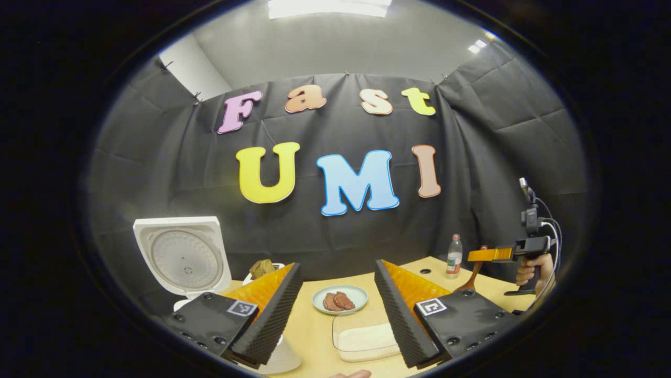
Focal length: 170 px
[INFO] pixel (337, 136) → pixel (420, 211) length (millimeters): 643
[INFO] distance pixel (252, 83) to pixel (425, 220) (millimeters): 2967
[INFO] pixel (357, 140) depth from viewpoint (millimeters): 855
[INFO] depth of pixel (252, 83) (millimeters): 1829
